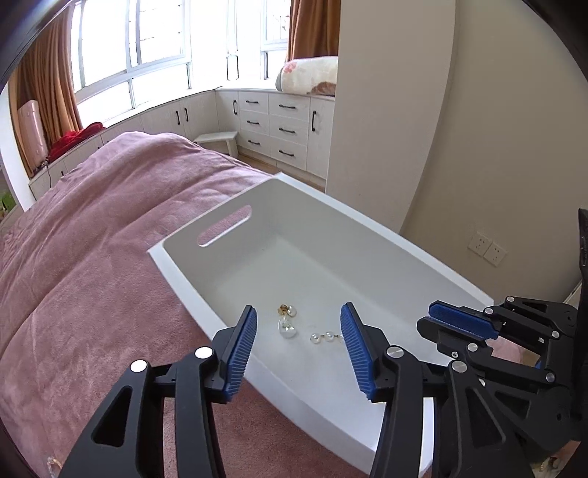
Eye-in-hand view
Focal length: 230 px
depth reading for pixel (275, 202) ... 28.9 cm
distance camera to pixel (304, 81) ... 97.6 cm
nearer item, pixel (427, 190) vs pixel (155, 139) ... pixel (155, 139)
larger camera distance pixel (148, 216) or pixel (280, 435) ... pixel (148, 216)
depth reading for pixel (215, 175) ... 47.1 cm
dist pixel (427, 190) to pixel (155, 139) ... 100.8 cm
